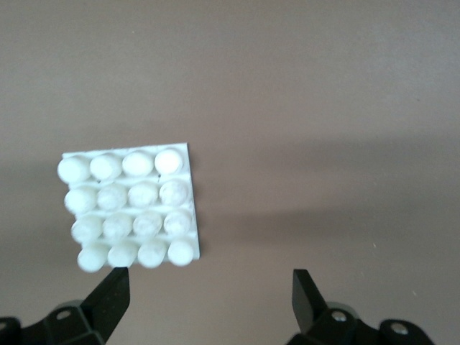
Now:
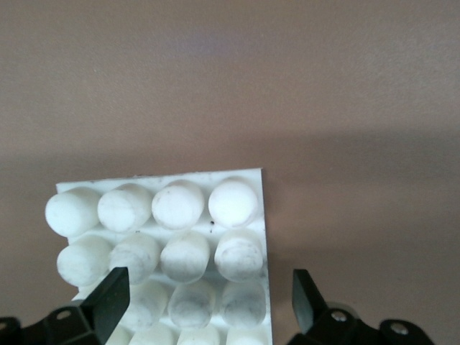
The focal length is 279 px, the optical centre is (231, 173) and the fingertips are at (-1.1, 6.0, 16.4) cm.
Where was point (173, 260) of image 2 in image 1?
[135, 196]
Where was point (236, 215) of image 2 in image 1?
[170, 168]
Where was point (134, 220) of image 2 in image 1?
[112, 172]
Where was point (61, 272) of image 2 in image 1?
[66, 205]
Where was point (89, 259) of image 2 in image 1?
[84, 197]
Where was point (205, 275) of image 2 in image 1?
[154, 204]
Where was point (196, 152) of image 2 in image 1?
[148, 133]
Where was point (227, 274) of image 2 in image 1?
[166, 202]
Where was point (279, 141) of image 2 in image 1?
[197, 126]
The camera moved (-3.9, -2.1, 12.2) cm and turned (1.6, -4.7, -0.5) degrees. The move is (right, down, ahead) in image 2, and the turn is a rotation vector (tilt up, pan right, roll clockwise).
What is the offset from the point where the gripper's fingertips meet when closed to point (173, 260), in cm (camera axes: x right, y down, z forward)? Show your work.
In image 1: (135, 196)
Lens distortion: small
Without the rotation = (135, 196) rotated by (-1.6, 4.7, 0.5) degrees = (160, 202)
Parallax in y = 202 - 260 = -58 px
Pixels from centre = 202 - 173 = 29 px
Depth = (focal length · move down - pixels from centre · move ahead) / parallax = (279 · (-2.1) - 29 · 12.2) / (-58) = (-585.9 - 353.8) / (-58) = -939.7 / (-58) = 16.2 cm
Right of the camera = (x - centre x) · depth / focal length = (173 - 231) · 16.2 / 279 = -3.4 cm
Down from the camera = (y - centre y) · depth / focal length = (260 - 173) · 16.2 / 279 = 5.1 cm
Offset = (right, down, depth) - fingertips = (-3.4, 5.1, 16.2) - (-1.1, 6.0, 16.4) = (-2.3, -0.9, -0.2) cm
Between the fingers? maybe
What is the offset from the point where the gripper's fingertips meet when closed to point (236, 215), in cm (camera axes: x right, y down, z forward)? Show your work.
In image 1: (170, 168)
Lens distortion: small
Without the rotation = (170, 168) rotated by (-1.6, 4.7, 0.5) degrees = (194, 175)
Parallax in x = 194 - 236 = -42 px
Pixels from centre = 194 - 231 = -37 px
Depth = (focal length · move right - pixels from centre · move ahead) / parallax = (279 · (-3.9) - (-37) · 12.2) / (-42) = (-1088.1 - (-451.4)) / (-42) = -636.7 / (-42) = 15.2 cm
Right of the camera = (x - centre x) · depth / focal length = (236 - 231) · 15.2 / 279 = 0.3 cm
Down from the camera = (y - centre y) · depth / focal length = (215 - 173) · 15.2 / 279 = 2.3 cm
Offset = (right, down, depth) - fingertips = (0.3, 2.3, 15.2) - (-1.1, 6.0, 16.4) = (1.4, -3.7, -1.2) cm
Between the fingers? no
